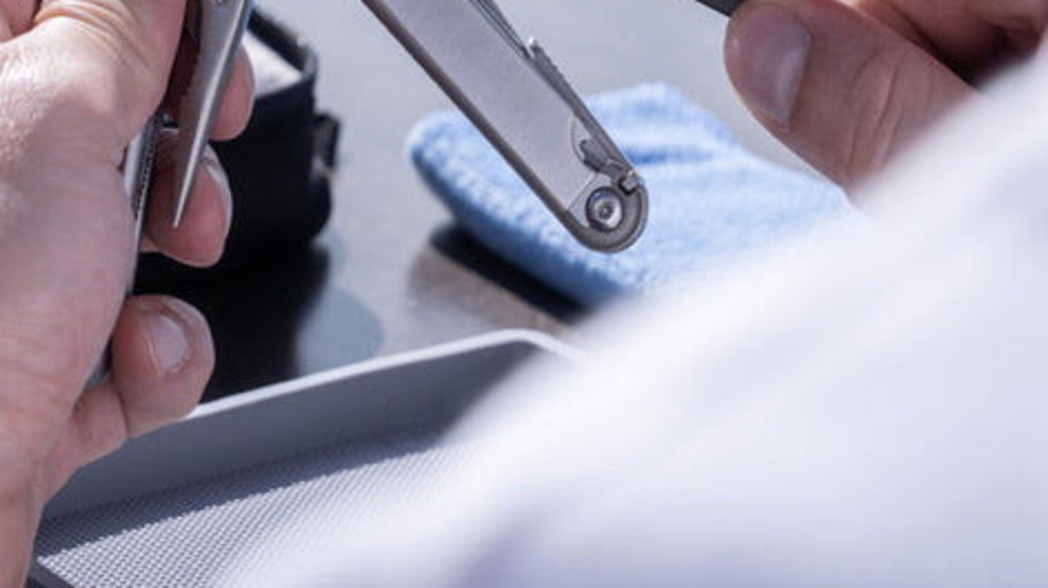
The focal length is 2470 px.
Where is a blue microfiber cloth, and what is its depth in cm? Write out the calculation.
Pixel: (678, 187)
Opposite edges: (420, 174), (851, 209)
Apparent size = sqrt((851 - 420)^2 + (209 - 174)^2) = 432 px
True size ≈ 10.2 cm
Depth = focal length * true size / apparent size = 2470 * 10.2 / 432 = 58.3 cm
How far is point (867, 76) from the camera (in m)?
0.49
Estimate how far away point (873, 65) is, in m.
0.49
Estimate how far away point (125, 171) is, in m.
0.44
